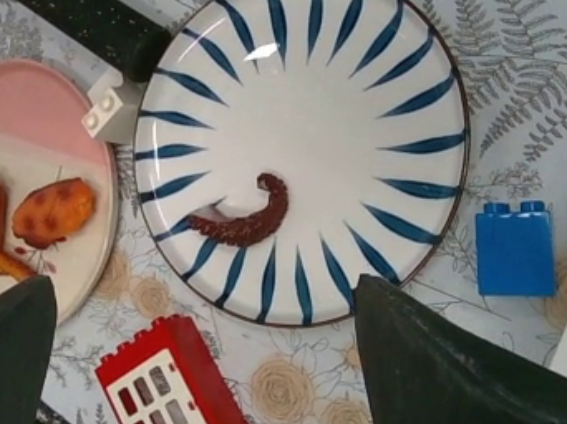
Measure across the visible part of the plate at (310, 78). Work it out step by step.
Physical size ≈ 20.1 cm
Opposite edges: (153, 234), (450, 54)
Apparent size = √((450 - 153)² + (234 - 54)²) = 347 px
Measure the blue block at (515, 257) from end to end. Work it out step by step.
Physical size ≈ 3.7 cm
Opposite edges: (515, 212), (515, 295)
Apparent size = 295 - 212 = 83 px
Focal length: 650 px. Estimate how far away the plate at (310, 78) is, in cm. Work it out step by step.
Distance = focal length · physical size / apparent size = 650 · 20.1 / 347 = 37.7 cm
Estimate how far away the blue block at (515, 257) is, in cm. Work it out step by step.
Distance = focal length · physical size / apparent size = 650 · 3.7 / 83 = 29.0 cm
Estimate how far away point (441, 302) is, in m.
0.338
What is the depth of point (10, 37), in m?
0.504
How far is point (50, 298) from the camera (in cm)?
14.7
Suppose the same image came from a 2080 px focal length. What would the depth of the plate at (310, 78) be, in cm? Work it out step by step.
Distance = focal length · physical size / apparent size = 2080 · 20.1 / 347 = 120.5 cm
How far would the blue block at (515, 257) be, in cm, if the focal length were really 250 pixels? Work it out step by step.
Distance = focal length · physical size / apparent size = 250 · 3.7 / 83 = 11.1 cm
